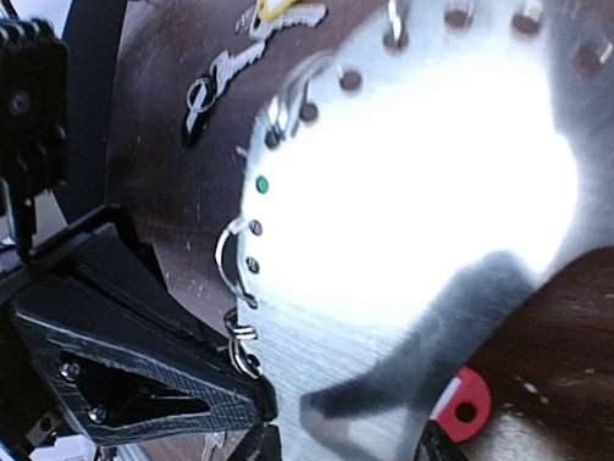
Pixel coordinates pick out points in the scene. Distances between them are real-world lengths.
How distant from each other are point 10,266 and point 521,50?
17.1 centimetres

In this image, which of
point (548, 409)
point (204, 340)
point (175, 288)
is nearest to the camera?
point (548, 409)

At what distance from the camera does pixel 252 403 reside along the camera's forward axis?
0.102m

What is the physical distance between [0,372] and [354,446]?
0.350 feet

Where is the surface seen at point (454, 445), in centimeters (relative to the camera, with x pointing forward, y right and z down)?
(7.6, 3.0, 4.6)

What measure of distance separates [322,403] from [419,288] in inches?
1.53

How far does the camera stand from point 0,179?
95 mm

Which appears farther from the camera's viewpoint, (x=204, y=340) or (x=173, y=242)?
(x=173, y=242)

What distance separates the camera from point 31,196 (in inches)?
4.24

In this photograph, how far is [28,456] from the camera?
11.3 centimetres

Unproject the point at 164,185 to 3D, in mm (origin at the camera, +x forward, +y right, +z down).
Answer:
(269, -97, -30)

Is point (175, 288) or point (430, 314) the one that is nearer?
point (430, 314)

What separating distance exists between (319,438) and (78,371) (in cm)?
7.6

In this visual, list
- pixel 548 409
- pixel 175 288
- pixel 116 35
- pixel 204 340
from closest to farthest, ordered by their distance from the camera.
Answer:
pixel 548 409 → pixel 204 340 → pixel 175 288 → pixel 116 35

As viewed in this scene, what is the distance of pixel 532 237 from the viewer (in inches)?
3.47

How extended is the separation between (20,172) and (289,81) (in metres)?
0.112

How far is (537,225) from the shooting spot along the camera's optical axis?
87 millimetres

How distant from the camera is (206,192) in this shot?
22.1 cm

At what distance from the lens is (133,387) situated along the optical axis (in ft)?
0.429

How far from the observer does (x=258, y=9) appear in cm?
18.1

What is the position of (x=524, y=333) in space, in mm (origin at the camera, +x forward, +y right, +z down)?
(95, 56, 27)

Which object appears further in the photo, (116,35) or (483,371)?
(116,35)
